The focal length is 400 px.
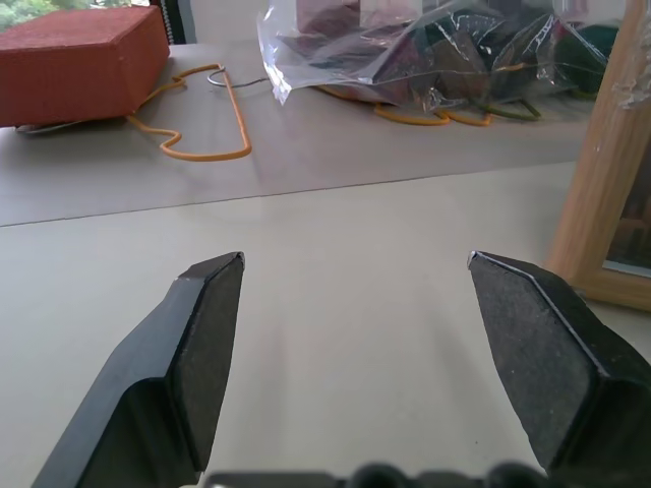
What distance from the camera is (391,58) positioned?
30.7cm

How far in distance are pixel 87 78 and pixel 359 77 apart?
0.623ft

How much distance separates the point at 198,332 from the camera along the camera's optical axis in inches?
2.74

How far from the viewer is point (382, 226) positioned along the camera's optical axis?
0.695ft

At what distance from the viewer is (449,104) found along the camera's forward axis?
1.046 feet

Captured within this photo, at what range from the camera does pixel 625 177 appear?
14.7 cm

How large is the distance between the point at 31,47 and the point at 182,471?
0.288 m

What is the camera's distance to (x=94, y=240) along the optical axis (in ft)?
0.656

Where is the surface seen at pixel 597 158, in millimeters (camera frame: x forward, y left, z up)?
(153, -104, 34)

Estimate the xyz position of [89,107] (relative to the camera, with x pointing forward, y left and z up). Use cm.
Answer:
(27.0, 16.0, 9.4)

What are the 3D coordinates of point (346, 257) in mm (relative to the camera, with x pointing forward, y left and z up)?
(192, -10, -6)

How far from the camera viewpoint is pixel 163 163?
10.23 inches

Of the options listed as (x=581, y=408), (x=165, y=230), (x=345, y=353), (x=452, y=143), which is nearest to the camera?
(x=581, y=408)

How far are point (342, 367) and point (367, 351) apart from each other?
0.039ft

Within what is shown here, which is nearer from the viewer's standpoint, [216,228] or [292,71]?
[216,228]

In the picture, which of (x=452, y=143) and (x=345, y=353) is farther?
(x=452, y=143)

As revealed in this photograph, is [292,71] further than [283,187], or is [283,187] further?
[292,71]

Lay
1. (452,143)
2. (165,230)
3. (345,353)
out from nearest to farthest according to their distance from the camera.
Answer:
(345,353), (165,230), (452,143)

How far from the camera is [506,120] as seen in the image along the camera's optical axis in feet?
1.053

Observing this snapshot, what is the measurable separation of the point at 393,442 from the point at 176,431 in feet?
0.255

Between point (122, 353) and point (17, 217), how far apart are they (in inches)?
8.01

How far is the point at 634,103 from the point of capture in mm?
141
